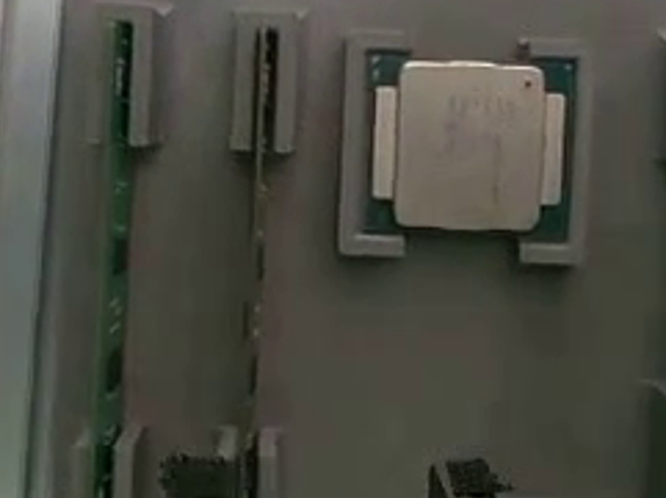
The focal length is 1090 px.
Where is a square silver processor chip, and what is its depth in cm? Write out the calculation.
Position in the image: (471, 120)
Edge pixels: (469, 62), (469, 231)
Apparent size = 231 - 62 = 169 px
Physical size ≈ 4.3 cm
Depth = focal length × physical size / apparent size = 1090 × 4.3 / 169 = 27.7 cm
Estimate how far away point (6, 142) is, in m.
0.30
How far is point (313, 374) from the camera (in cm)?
29.2
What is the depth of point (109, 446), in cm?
27.8
